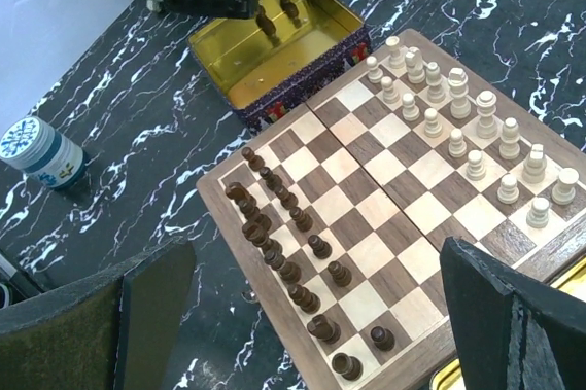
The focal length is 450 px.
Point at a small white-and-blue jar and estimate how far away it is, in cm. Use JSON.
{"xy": [35, 148], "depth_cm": 51.9}
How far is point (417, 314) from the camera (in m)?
0.34
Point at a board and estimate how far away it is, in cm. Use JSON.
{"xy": [389, 196], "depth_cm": 39.1}
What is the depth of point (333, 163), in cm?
42.5
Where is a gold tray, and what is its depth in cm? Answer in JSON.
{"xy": [250, 62], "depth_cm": 56.5}
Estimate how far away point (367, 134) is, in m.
0.43
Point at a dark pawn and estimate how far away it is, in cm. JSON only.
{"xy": [322, 328], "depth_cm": 32.3}
